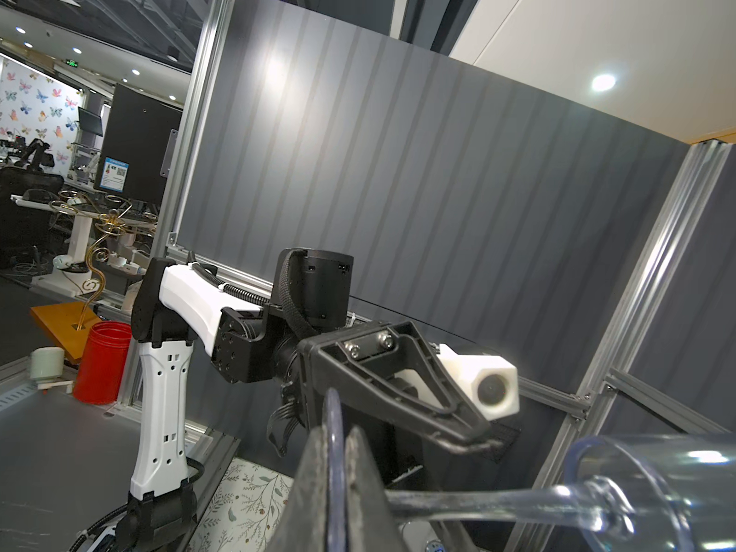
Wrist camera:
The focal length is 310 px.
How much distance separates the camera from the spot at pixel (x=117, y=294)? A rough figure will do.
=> Maybe 97 cm.
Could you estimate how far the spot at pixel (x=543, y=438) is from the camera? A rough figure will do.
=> About 78 cm.
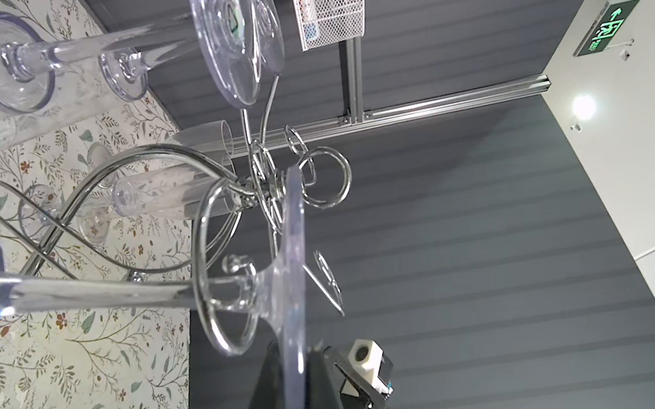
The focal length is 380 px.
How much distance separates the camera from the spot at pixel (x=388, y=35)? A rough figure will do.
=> Maybe 79 cm.
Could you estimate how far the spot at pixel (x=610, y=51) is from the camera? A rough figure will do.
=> About 217 cm.
